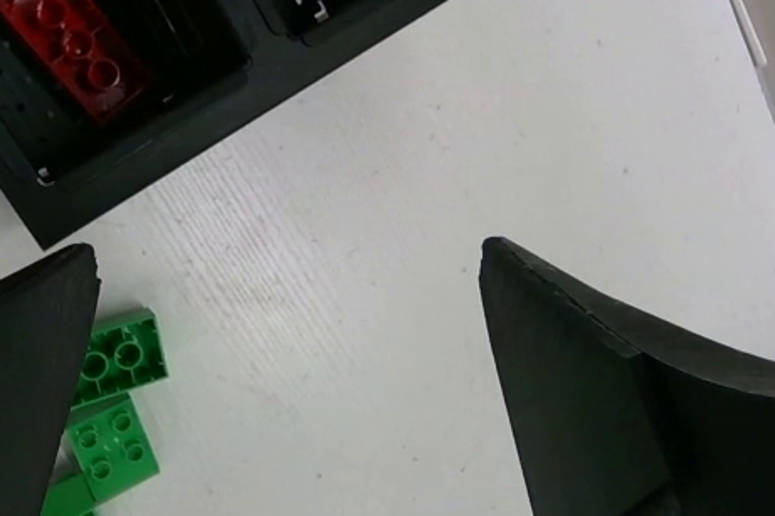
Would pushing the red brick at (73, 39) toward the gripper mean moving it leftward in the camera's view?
no
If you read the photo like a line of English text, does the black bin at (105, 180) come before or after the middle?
before
